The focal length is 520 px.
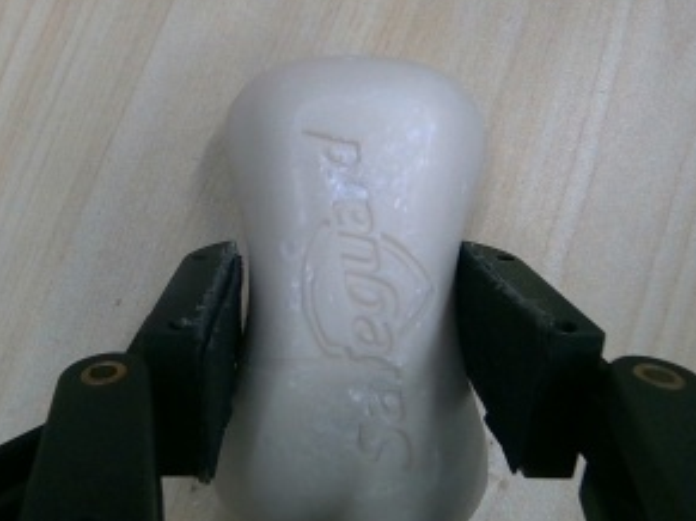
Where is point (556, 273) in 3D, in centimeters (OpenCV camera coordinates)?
(4.7, 0.3, 12.4)

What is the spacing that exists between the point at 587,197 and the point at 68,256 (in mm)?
122

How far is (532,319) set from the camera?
0.241 ft

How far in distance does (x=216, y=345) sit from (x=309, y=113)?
0.125 feet

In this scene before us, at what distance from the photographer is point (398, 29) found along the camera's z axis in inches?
4.98

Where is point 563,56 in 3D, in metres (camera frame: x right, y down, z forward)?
(0.051, -0.049, 0.129)

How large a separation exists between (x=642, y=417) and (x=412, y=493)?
3.2 cm

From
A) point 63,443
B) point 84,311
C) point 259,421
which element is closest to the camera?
point 63,443

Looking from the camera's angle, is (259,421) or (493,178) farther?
(493,178)

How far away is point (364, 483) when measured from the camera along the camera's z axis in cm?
7.5

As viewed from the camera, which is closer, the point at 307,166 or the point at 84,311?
the point at 307,166

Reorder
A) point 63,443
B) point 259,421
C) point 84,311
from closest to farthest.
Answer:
point 63,443 → point 259,421 → point 84,311

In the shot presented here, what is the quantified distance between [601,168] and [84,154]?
0.401ft

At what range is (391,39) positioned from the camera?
12.6 cm

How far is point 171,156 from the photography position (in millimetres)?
120

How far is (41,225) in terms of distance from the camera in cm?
11.6

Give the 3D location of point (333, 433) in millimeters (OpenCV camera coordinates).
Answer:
(-2, 25, 76)

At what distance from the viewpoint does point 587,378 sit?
7.2 cm

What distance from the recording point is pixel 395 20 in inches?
4.99

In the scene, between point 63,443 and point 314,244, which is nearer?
point 63,443

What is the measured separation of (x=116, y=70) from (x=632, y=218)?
0.418 feet

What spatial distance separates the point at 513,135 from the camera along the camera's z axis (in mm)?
126

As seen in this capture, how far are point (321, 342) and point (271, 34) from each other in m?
0.083
